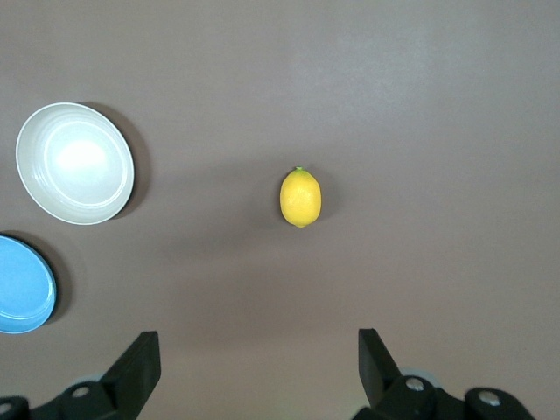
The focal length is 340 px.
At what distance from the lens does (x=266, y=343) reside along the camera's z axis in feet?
2.053

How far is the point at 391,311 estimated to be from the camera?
0.589 metres

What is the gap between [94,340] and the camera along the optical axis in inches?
25.80

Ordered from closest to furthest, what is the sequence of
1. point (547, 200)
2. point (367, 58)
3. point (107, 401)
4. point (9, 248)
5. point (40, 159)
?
point (107, 401)
point (367, 58)
point (547, 200)
point (40, 159)
point (9, 248)

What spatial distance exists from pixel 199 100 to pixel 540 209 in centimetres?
55.9

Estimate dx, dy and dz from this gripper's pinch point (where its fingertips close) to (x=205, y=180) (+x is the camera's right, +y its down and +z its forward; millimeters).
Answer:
(-115, -110, 391)

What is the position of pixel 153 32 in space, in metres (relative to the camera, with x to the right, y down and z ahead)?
(-0.193, -0.268, 0.503)

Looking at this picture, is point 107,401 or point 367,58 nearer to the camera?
point 107,401

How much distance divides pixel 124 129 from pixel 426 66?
0.473 metres

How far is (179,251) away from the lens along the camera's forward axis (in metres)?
0.592

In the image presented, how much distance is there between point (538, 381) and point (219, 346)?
0.582m

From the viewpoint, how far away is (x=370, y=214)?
548 mm

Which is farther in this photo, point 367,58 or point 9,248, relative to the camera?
point 9,248

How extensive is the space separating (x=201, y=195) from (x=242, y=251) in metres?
0.118

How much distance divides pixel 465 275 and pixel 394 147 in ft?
0.818

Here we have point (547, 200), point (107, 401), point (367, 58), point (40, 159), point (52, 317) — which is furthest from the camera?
point (52, 317)

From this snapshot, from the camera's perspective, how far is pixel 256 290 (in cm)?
59.9

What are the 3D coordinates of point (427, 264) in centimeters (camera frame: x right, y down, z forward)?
(24.2, 8.9, 56.2)

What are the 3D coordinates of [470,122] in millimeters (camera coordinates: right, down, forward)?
(280, -133, 500)

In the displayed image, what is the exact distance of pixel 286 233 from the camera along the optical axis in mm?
568

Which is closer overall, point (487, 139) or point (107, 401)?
point (107, 401)

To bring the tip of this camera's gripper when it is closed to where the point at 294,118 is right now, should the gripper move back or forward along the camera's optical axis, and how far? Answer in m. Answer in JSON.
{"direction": "forward", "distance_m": 0.355}

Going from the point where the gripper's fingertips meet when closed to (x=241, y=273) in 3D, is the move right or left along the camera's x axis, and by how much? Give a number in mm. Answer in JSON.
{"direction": "left", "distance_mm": 60}

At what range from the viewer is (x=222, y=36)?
0.496 meters

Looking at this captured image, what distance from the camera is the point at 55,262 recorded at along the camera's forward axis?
2.027 feet

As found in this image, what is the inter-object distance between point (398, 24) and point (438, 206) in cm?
27.7

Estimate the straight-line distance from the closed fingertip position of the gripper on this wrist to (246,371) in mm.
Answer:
544
